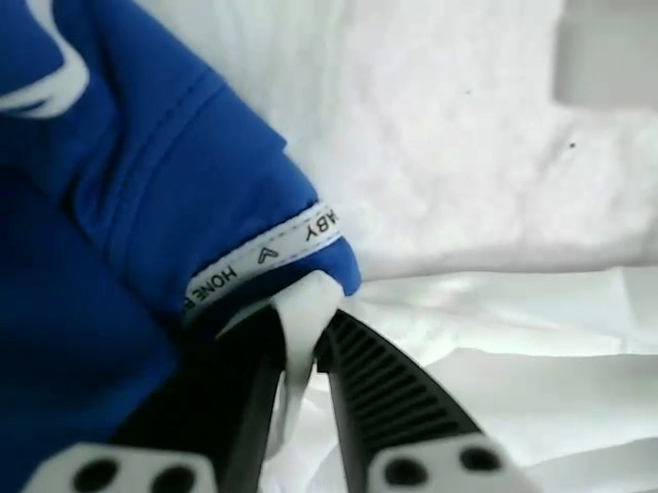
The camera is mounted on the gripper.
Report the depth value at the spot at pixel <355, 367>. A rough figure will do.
The spot at pixel <355, 367> sits about 11 cm away.

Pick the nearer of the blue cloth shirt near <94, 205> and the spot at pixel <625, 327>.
The nearer one is the blue cloth shirt near <94, 205>.

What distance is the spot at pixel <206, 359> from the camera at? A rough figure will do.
Estimated at 10 cm.

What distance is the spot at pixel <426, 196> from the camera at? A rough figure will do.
It's roughly 13 cm from the lens.

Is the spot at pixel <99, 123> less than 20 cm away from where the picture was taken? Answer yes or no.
Yes.

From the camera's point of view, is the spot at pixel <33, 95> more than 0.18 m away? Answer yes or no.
No.

